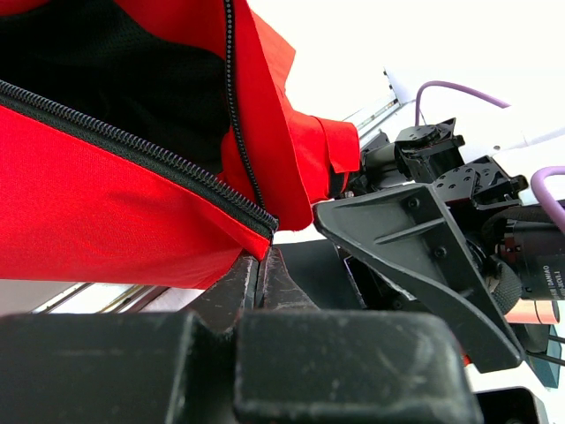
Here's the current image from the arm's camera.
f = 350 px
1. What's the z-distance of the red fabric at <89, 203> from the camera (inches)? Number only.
4.8
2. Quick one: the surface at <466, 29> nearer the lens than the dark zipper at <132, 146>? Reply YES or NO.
NO
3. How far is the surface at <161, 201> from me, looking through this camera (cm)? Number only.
12.7
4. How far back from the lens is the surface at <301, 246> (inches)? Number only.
8.3
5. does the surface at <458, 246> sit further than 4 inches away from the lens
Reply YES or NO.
YES
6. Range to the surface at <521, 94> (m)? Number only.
0.619
